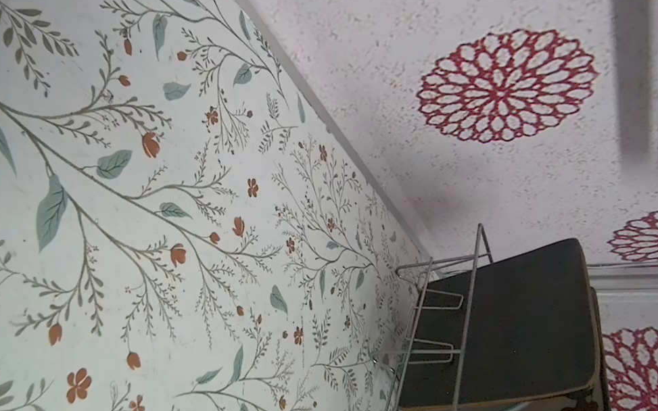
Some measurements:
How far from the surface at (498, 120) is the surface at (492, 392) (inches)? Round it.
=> Roughly 12 inches in a straight line.
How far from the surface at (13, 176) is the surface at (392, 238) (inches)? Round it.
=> Roughly 21 inches in a straight line.
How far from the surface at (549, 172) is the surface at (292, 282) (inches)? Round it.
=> Roughly 16 inches in a straight line.
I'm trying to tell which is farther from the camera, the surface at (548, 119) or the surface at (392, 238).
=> The surface at (392, 238), I'd say.
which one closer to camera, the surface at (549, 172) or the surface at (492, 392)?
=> The surface at (492, 392), I think.
